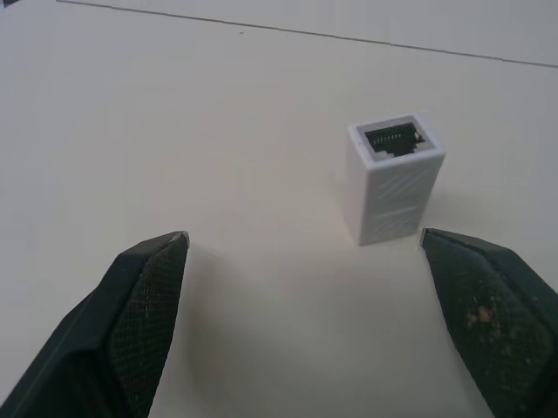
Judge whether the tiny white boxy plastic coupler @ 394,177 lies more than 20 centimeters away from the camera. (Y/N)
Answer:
N
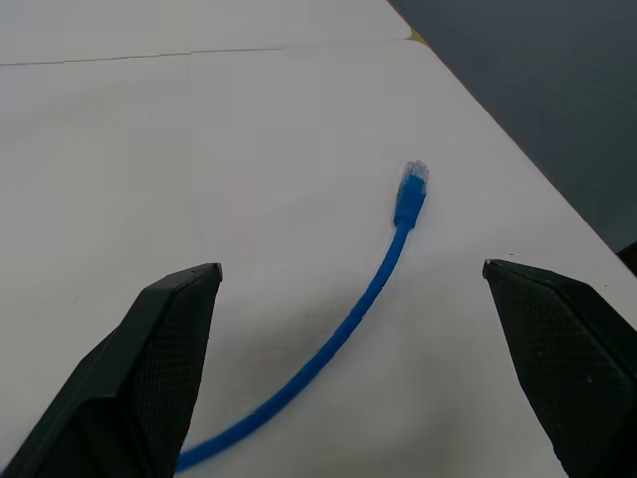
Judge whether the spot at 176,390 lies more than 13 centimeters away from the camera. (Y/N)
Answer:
N
